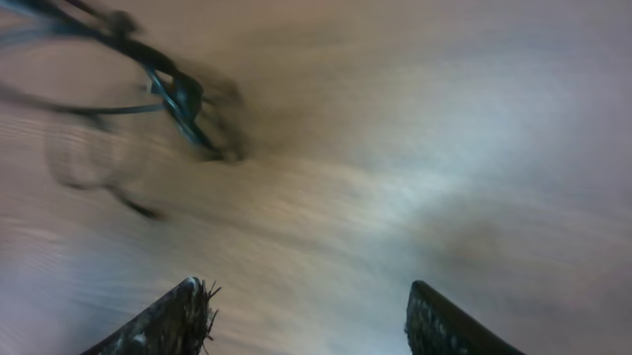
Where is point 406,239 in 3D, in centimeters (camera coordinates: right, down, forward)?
(7.5, 5.2, 27.4)

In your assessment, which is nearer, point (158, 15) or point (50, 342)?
point (158, 15)

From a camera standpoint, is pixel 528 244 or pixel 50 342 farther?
pixel 50 342

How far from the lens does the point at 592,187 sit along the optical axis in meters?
0.223

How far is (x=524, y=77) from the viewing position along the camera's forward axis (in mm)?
243

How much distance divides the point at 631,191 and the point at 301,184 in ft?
0.802

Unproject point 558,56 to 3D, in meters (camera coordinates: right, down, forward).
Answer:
(0.174, -0.087, 0.235)

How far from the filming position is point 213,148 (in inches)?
14.56

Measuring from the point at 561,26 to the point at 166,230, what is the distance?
0.431 m

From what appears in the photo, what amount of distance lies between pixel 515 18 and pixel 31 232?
28.27 inches

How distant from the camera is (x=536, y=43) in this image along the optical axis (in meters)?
0.240

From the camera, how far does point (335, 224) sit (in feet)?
0.990

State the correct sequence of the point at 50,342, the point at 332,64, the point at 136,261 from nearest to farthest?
1. the point at 332,64
2. the point at 136,261
3. the point at 50,342

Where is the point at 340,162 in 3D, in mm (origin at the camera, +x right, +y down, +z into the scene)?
(23, -14, 303)

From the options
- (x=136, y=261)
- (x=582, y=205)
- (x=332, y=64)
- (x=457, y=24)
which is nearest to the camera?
(x=582, y=205)

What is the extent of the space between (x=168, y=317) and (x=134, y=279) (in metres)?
0.417

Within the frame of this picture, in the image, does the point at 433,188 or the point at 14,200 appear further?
the point at 14,200

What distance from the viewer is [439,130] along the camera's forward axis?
0.267 metres

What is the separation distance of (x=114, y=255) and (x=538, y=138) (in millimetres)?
498

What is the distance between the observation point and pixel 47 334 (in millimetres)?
496

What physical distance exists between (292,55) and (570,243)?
283mm

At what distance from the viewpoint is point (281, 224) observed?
0.327 meters

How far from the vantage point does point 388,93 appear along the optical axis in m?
0.286
